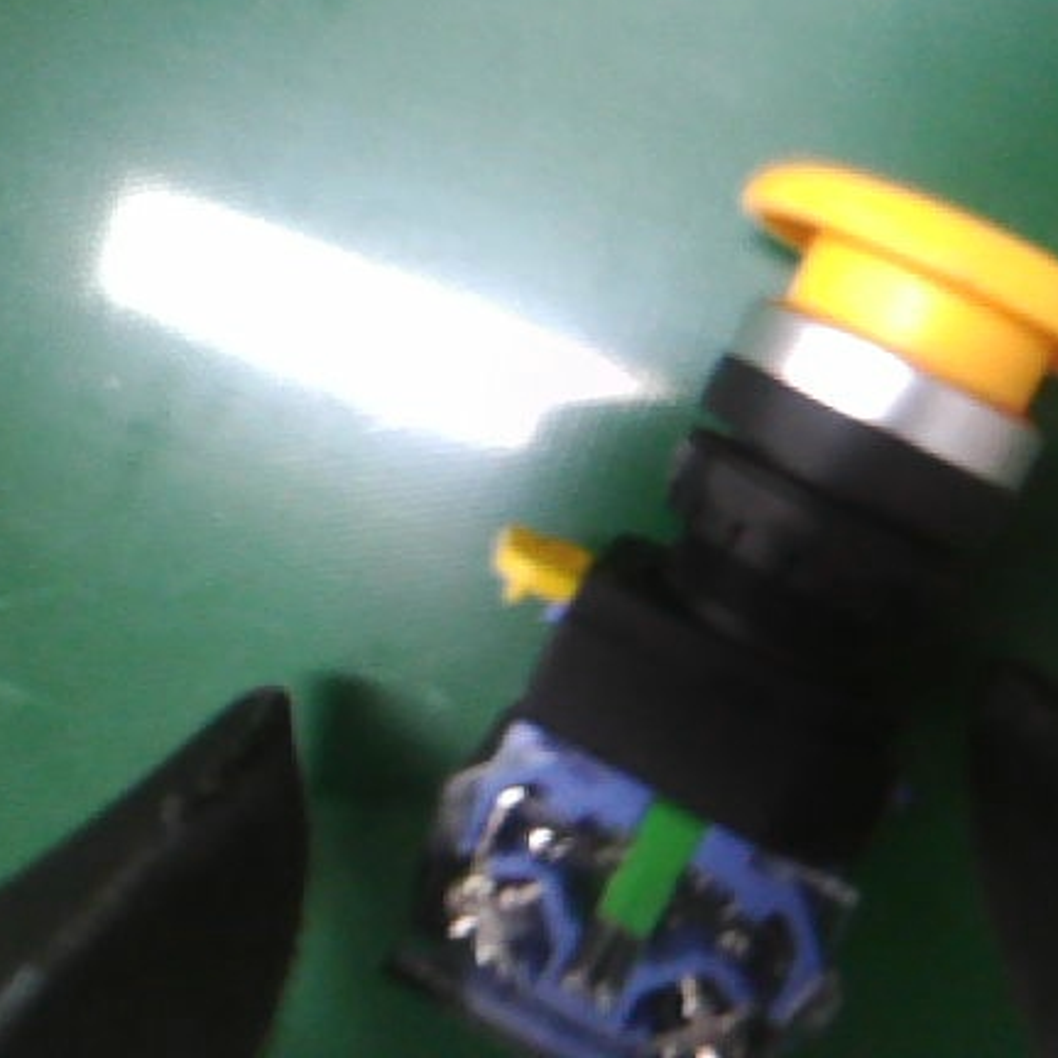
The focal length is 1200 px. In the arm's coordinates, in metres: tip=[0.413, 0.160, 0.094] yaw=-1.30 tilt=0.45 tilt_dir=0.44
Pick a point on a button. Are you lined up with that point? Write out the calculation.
Button: pixel (836, 591)
Going straight down, the gripper lands at: (653, 770)
Offset right in the image ≈ 0.017 m
Offset up in the image ≈ 0.018 m
Image right, in the arm's axes = (cos(yaw), sin(yaw)) = (cos(-1.30), sin(-1.30)) = (0.267, -0.964)
Image up, in the arm's axes = (-sin(yaw), cos(yaw)) = (0.964, 0.267)
Move = offset right × image right + offset up × image up = 0.017 × (0.267, -0.964) + 0.018 × (0.964, 0.267) = (0.022, -0.012) m
Goal = tip + move = (0.413, 0.160) + (0.022, -0.012) = (0.435, 0.148) m
Length of the move = √(0.022² + (-0.012)²) = 0.025 m
Lined up (within 0.02 m)? 0.025 ≥ 0.02, so no
